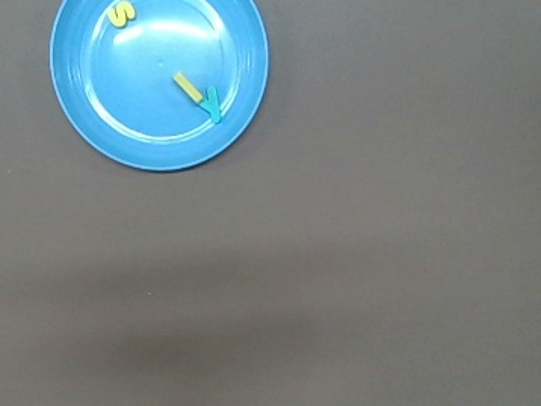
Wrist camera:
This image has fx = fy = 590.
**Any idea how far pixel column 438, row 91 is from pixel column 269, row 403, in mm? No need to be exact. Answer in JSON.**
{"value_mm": 362}

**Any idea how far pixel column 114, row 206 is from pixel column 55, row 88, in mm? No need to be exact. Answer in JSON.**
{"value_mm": 126}

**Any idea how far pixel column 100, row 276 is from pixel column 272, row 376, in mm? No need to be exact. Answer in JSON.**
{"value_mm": 211}

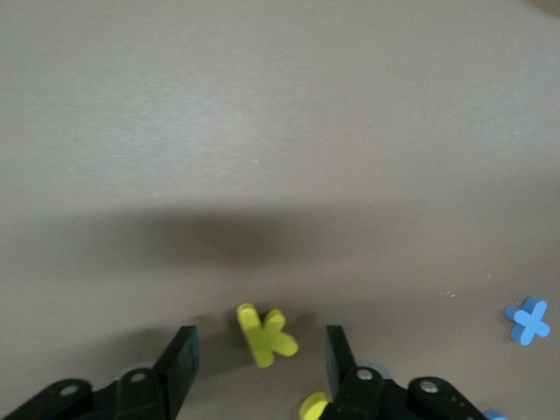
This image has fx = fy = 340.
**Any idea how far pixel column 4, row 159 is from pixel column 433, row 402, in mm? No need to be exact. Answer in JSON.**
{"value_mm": 188}

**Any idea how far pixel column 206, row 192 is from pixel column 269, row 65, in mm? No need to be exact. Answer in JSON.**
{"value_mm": 70}

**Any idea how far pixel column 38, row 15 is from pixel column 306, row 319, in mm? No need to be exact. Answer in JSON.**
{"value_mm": 188}

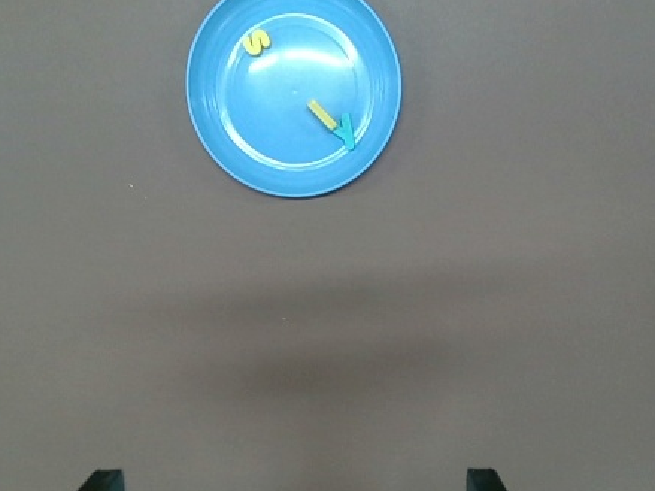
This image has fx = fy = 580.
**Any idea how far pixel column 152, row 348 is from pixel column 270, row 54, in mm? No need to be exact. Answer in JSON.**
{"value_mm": 323}

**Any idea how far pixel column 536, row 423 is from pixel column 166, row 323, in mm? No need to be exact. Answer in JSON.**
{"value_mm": 414}

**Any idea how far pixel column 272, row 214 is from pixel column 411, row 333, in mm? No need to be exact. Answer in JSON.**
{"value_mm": 190}

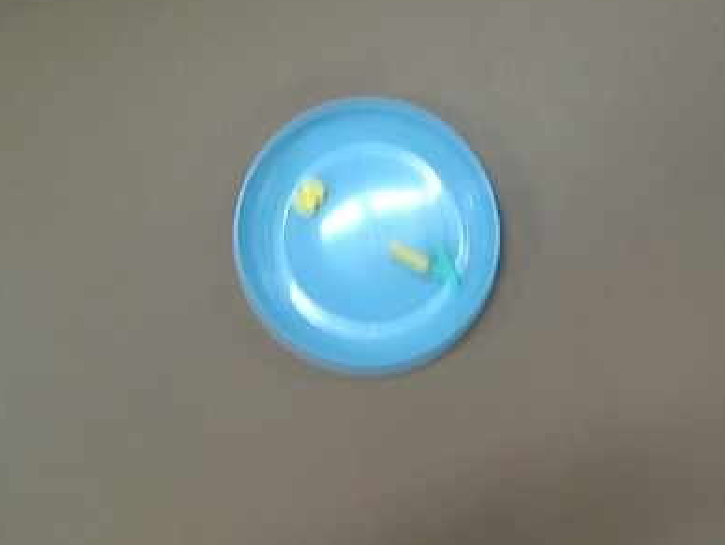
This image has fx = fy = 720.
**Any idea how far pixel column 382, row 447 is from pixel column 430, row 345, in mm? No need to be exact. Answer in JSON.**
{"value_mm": 94}

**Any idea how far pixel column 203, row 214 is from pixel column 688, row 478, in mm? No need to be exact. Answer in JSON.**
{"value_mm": 431}

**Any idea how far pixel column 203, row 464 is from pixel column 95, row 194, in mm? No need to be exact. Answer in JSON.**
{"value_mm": 229}

